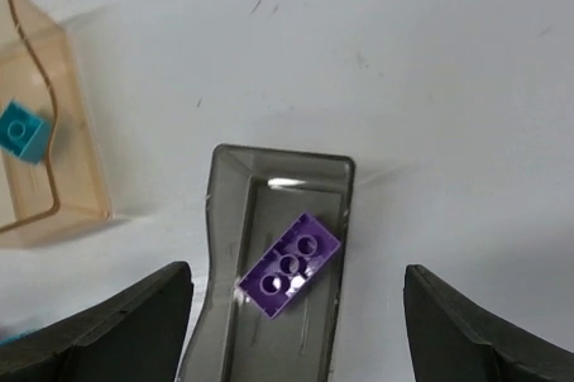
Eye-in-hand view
1. would sliding the gripper to the right take it further from the dark grey box at [278, 154]? (Y/N)
Y
2. If the camera-carrying gripper advances 17 cm, do the fingertips travel past the point even with the flat purple brick at [291, 266]? (Y/N)
Y
3. To reach the dark grey box at [278, 154], which vertical direction in the picture must the flat purple brick at [291, 266] travel?
up
